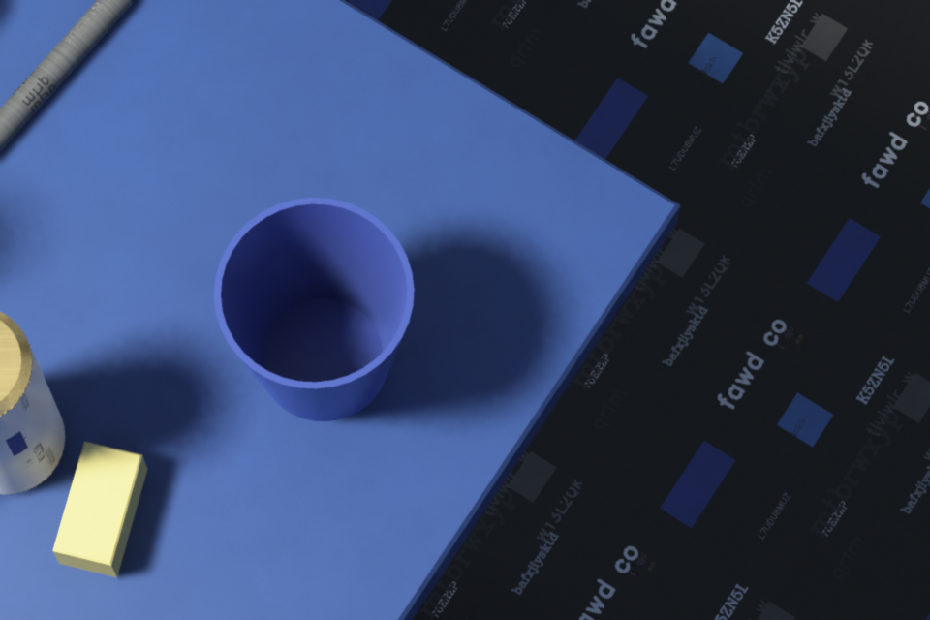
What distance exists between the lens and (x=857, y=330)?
2.421 m

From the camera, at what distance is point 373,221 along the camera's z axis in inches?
60.15

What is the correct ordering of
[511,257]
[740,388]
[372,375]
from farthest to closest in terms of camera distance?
[740,388]
[511,257]
[372,375]

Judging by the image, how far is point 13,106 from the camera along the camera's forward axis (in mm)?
1641

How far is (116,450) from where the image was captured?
5.175ft

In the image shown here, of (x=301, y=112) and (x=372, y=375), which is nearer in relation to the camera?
(x=372, y=375)

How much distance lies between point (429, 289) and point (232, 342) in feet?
0.478

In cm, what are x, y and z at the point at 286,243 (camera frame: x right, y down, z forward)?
(-8.0, -3.0, 156.1)

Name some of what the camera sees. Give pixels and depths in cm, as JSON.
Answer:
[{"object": "cup", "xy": [315, 304], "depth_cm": 162.2}]

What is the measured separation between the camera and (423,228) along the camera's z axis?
163.7cm

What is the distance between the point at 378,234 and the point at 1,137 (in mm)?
214

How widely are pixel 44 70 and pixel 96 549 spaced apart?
0.238 metres

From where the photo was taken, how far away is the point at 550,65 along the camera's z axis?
8.129 feet

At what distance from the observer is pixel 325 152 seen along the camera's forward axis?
64.88 inches

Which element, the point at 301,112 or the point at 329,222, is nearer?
the point at 329,222

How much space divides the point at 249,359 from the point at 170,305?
0.417 ft

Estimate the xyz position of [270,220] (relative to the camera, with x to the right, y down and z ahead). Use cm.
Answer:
(-8.6, -3.9, 153.3)

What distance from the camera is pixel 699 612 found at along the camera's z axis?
2363 millimetres
